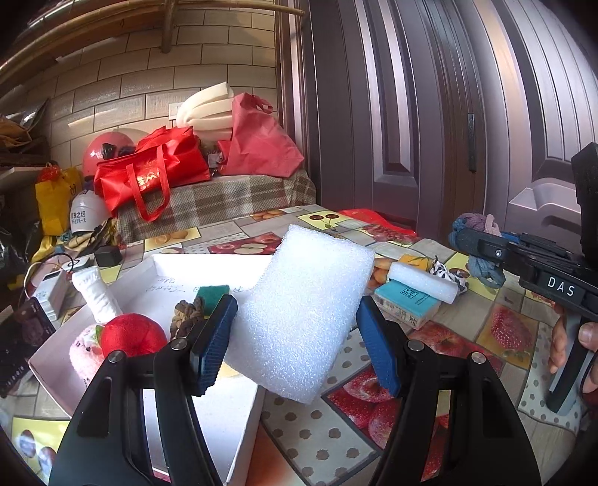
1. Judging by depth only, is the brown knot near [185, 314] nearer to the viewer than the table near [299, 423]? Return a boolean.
False
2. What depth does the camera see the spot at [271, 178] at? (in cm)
78.5 centimeters.
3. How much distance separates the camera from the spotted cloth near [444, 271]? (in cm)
26.6 centimeters.
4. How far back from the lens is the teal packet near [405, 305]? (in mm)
232 millimeters.
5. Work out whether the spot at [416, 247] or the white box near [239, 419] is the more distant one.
The spot at [416, 247].
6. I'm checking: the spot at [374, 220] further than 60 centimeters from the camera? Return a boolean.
True
